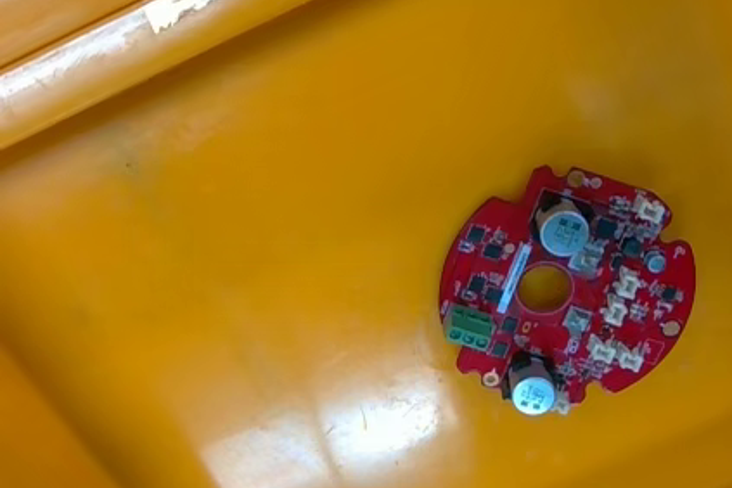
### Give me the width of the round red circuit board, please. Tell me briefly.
About 9.0 cm, judging by the image.

